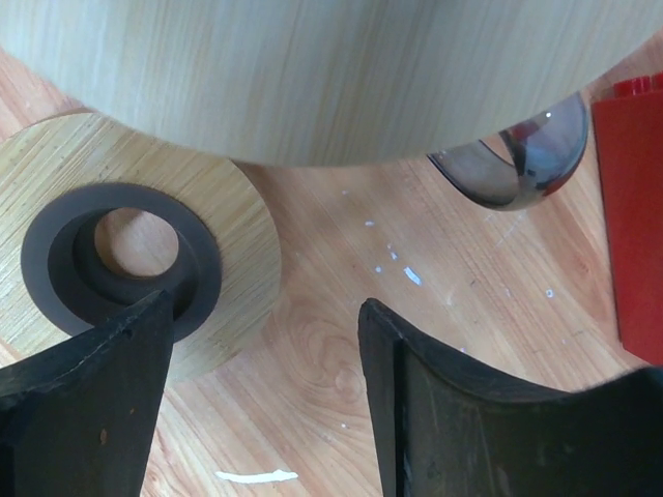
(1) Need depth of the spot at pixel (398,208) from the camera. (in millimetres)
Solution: 168 mm.
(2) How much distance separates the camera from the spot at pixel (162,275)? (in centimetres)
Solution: 16.2 cm.
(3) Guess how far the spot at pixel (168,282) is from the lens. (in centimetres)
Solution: 15.8 cm.
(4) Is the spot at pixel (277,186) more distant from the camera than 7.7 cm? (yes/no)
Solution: Yes.
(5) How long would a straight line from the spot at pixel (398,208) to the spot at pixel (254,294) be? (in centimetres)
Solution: 6.2 cm.
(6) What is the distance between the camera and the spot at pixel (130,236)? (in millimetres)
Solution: 160 mm.
